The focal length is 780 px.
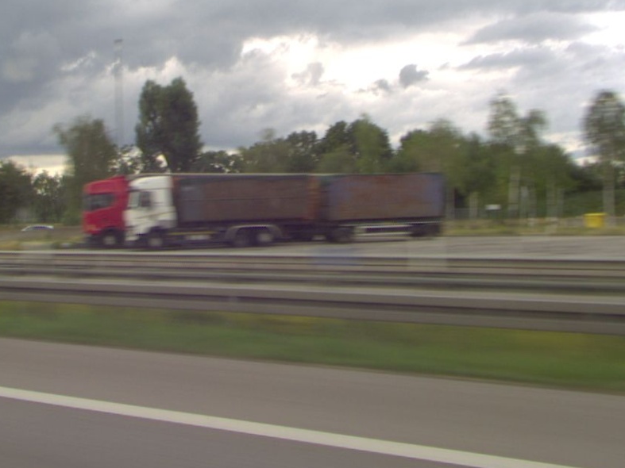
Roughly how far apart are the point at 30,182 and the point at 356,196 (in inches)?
1750

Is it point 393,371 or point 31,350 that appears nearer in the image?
point 393,371

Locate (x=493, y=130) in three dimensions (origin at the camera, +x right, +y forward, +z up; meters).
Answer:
(11.94, 54.36, 6.71)

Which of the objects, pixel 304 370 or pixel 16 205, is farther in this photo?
pixel 16 205

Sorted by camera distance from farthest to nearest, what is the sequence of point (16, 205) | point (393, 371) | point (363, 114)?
point (16, 205)
point (363, 114)
point (393, 371)

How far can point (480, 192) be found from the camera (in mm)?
70539

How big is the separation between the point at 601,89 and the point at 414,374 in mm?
48109

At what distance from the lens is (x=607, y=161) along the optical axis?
53797mm

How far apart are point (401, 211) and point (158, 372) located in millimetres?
37235

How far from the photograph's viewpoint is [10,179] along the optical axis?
7431 cm

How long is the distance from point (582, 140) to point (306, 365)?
49.9 m

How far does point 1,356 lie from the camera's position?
29.3ft

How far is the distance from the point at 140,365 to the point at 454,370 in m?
3.37

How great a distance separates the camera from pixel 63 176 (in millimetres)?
51426

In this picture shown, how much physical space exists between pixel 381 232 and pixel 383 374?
3625cm

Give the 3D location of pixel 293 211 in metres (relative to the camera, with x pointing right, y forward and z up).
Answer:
(-1.11, 42.79, 1.19)

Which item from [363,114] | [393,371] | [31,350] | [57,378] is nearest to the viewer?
[57,378]

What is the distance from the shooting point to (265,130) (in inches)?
2495

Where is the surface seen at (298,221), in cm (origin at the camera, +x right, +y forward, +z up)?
(-88, 4357, 67)

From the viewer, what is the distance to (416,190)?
1767 inches

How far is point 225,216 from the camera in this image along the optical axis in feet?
136

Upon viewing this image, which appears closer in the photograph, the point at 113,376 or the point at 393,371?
the point at 113,376

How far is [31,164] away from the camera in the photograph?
75819 mm
